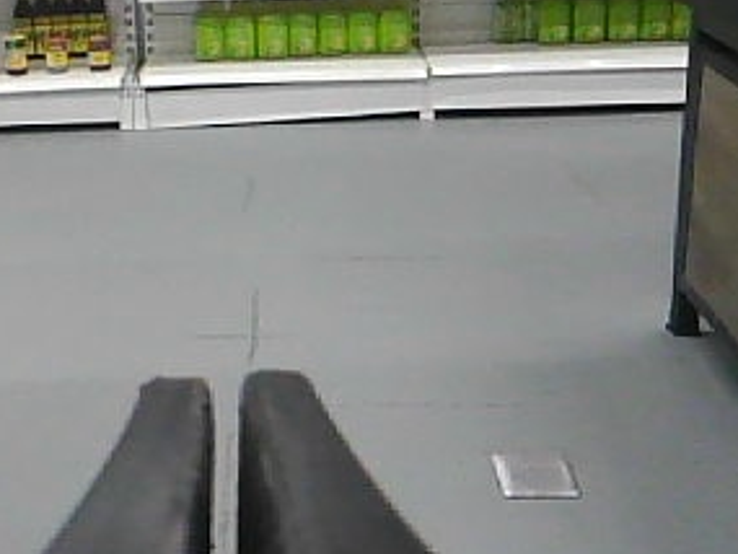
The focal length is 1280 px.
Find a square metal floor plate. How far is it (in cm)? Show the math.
Position in the image: (524, 475)
Endpoints: (498, 476), (576, 476)
Apparent size = 576 - 498 = 78 px
True size ≈ 11.4 cm
Distance = focal length * true size / apparent size = 1280 * 11.4 / 78 = 187.1 cm
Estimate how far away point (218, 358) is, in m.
2.357
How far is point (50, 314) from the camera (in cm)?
258.9
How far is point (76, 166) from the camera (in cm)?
358.6
